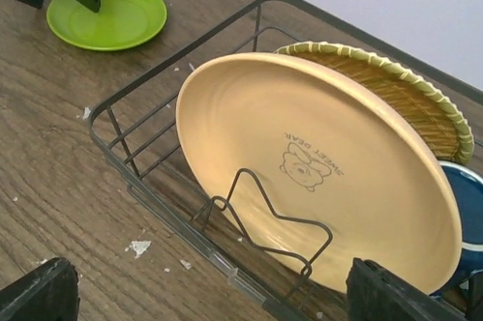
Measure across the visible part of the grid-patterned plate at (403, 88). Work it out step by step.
True size ≈ 13.2 cm
Edge pixels: (313, 41), (474, 146)
Size in the image = √((474 - 313)² + (146 - 41)²) = 192 px
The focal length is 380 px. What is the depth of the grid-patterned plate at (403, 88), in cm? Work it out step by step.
Depth = focal length · true size / size in the image = 380 · 13.2 / 192 = 26.1 cm
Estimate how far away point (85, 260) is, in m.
0.313
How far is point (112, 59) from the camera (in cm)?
46.0
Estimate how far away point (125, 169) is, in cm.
24.3
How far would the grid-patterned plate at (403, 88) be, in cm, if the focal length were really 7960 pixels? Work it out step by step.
Depth = focal length · true size / size in the image = 7960 · 13.2 / 192 = 547.2 cm
